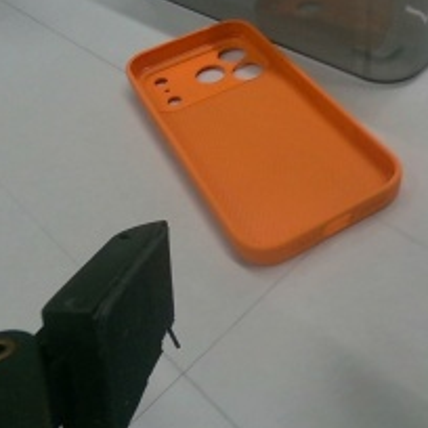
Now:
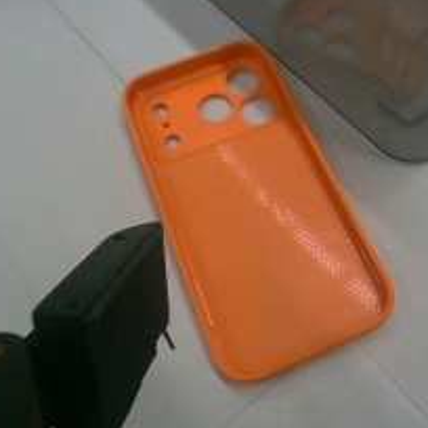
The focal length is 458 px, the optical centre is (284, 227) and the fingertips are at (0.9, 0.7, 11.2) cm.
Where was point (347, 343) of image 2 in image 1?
[364, 217]
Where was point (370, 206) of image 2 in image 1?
[363, 119]
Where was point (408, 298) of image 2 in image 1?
[414, 178]
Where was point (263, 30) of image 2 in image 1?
[245, 16]
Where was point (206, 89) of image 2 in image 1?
[200, 63]
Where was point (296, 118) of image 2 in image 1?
[284, 63]
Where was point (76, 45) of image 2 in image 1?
[81, 54]
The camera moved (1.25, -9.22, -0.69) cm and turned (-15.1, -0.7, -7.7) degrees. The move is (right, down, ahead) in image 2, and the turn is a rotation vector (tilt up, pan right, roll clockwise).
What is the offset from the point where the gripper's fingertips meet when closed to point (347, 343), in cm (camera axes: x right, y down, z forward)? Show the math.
Same point in image 1: (364, 217)
Lens distortion: small
Without the rotation = (364, 217) rotated by (15.1, 0.7, 7.7) degrees = (382, 105)
Shift in y = 105 − 343 = -238 px
Pixels from centre = 105 − 227 = -122 px
Depth = (focal length × move down − pixels from centre × move ahead) / shift = (458 × (-9.22) − (-122) × (-0.69)) / (-238) = (-4222.76 − 84.18) / (-238) = -4306.94 / (-238) = 18.1 cm
Right of the camera = (x − centre x) × depth / focal length = (347 − 284) × 18.1 / 458 = 2.5 cm
Down from the camera = (y − centre y) × depth / focal length = (343 − 227) × 18.1 / 458 = 4.6 cm
Offset = (right, down, depth) − fingertips = (2.5, 4.6, 18.1) − (0.9, 0.7, 11.2) = (1.6, 3.9, 6.9) cm
Between the fingers? no
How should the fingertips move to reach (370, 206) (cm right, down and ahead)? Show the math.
Same point in image 1: (363, 119)
Lens distortion: small
Without the rotation = (363, 119) rotated by (15.1, 0.7, 7.7) degrees = (401, -6)
Shift in y = -6 − 206 = -212 px
Pixels from centre = -6 − 227 = -233 px
Depth = (focal length × move down − pixels from centre × move ahead) / shift = (458 × (-9.22) − (-233) × (-0.69)) / (-212) = (-4222.76 − 160.77) / (-212) = -4383.53 / (-212) = 20.7 cm
Right of the camera = (x − centre x) × depth / focal length = (370 − 284) × 20.7 / 458 = 3.9 cm
Down from the camera = (y − centre y) × depth / focal length = (206 − 227) × 20.7 / 458 = -0.9 cm
Offset = (right, down, depth) − fingertips = (3.9, -0.9, 20.7) − (0.9, 0.7, 11.2) = (3.0, -1.6, 9.5) cm
Between the fingers? no
